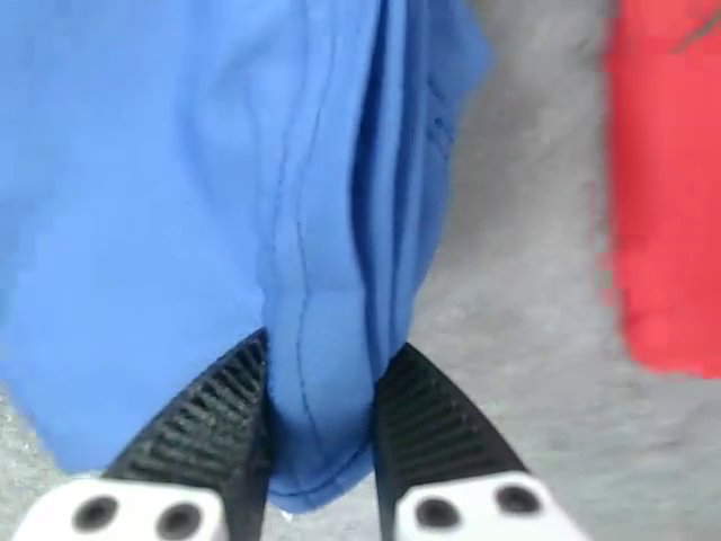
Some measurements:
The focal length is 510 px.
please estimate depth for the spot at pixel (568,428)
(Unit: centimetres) approx. 18.4 cm
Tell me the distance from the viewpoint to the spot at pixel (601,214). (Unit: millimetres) approx. 152 mm
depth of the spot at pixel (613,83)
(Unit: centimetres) approx. 12.8 cm
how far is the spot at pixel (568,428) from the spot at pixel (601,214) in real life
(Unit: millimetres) approx. 80 mm
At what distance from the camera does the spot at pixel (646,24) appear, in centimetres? approx. 11.6 cm
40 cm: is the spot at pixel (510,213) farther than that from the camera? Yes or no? no
